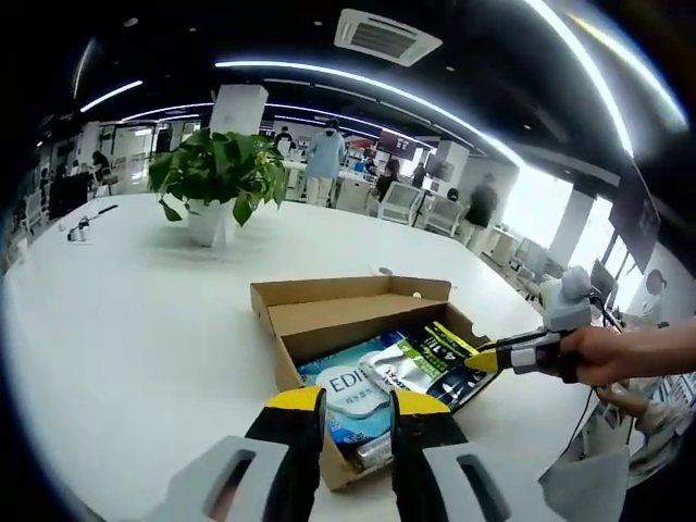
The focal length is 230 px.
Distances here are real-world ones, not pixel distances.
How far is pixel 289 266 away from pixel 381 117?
6.14 m

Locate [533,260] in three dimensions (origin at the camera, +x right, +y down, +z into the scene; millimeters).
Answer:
(3072, -403, 3152)

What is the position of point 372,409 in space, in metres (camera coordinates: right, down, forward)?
(0.015, 0.137, 0.223)

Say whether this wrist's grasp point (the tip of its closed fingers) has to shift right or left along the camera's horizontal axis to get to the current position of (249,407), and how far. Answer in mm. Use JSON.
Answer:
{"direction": "left", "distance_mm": 125}

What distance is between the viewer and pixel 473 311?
575mm

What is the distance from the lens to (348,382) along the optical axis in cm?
24.6

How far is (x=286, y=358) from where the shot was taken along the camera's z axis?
196 mm

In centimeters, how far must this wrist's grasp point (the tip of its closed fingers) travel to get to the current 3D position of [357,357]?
15.9

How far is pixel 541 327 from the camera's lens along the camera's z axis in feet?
0.81

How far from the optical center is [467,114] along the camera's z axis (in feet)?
10.15

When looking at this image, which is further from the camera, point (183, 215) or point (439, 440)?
point (183, 215)

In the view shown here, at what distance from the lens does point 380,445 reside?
0.645 ft

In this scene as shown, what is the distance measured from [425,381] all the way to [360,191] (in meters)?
3.01

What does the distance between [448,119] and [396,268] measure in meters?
4.83

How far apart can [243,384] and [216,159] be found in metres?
0.39

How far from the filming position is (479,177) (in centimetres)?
472.9

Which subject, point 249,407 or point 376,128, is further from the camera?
point 376,128

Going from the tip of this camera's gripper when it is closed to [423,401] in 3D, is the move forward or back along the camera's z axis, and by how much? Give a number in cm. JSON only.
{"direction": "back", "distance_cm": 3.2}

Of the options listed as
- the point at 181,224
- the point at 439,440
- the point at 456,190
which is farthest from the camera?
the point at 456,190

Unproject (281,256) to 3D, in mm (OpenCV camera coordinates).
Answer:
(-191, -68, 545)

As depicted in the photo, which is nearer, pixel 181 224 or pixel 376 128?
pixel 181 224

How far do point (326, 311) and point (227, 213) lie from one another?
14.36 inches

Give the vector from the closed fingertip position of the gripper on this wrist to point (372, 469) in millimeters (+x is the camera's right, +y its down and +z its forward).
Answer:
(14, 93, 10)

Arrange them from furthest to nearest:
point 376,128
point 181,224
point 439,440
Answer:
point 376,128, point 181,224, point 439,440

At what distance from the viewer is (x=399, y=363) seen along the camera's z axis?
0.906ft

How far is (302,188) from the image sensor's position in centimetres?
286.2

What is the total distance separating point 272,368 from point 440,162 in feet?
12.48
